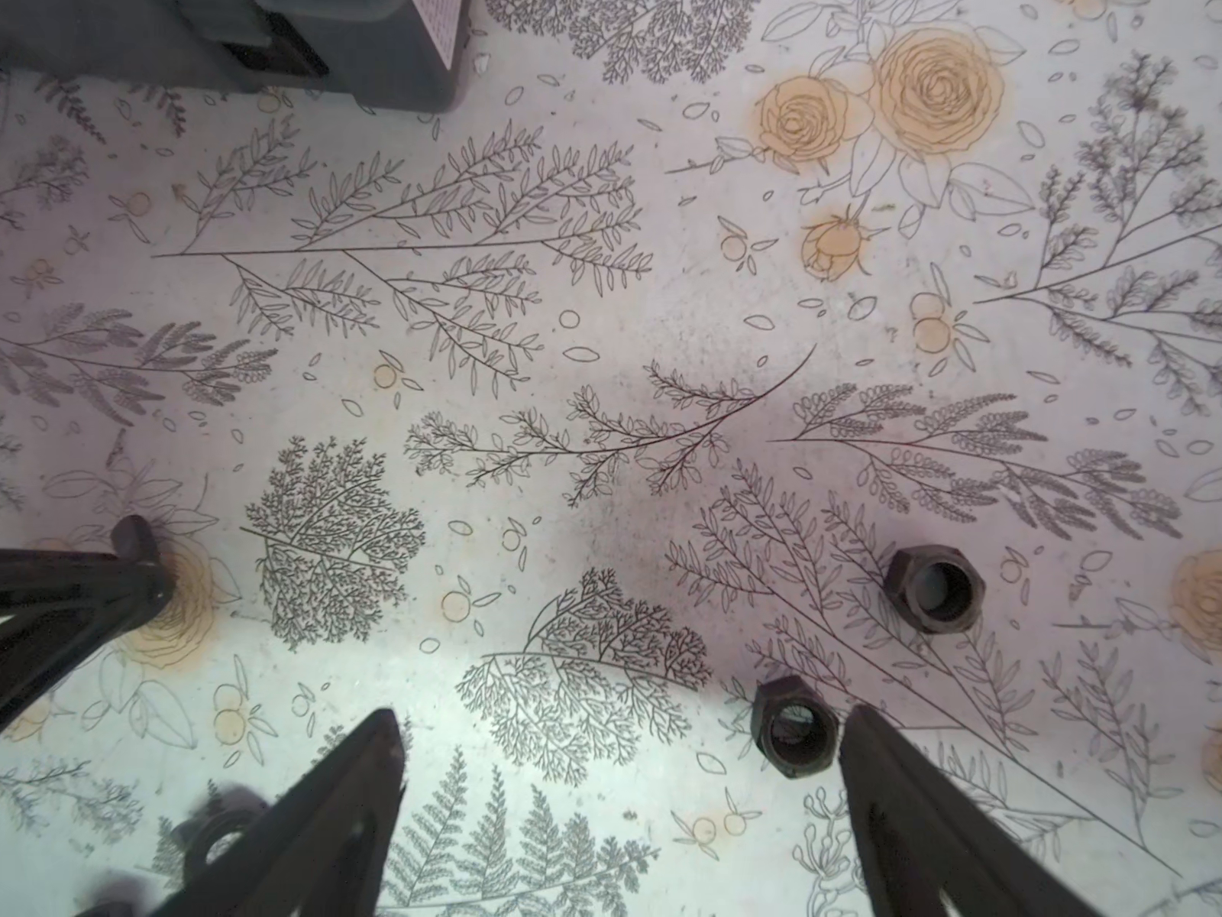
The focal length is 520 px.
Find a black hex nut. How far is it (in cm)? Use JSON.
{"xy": [792, 720], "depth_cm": 14.9}
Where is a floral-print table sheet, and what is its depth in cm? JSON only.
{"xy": [532, 387], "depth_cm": 16.3}
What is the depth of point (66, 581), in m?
0.136
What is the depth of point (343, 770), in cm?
7.7
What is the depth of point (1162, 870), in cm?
14.0
